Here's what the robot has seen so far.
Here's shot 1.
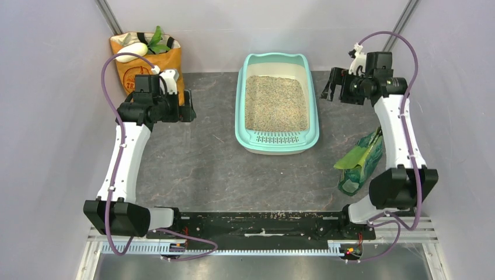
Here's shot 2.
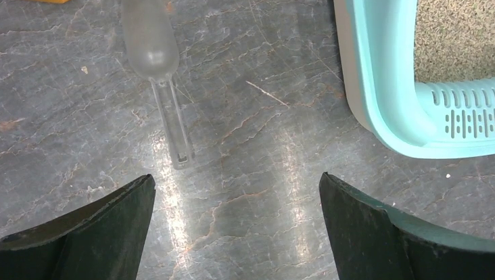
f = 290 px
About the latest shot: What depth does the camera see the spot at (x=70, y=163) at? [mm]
359 mm

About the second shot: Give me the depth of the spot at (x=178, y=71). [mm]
372 mm

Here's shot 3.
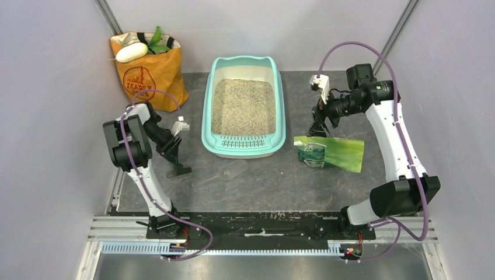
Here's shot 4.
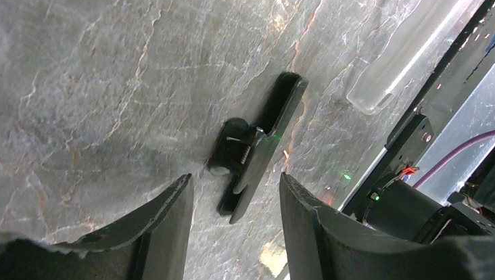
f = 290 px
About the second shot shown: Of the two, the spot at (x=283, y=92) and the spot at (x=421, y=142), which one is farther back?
the spot at (x=283, y=92)

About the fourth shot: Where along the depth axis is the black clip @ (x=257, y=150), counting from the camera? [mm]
163 mm

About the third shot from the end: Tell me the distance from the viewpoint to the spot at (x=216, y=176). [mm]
392 mm

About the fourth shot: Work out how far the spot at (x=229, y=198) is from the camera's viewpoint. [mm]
188 mm

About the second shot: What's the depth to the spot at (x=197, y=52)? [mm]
374 mm

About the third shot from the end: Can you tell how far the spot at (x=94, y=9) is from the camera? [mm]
348 mm

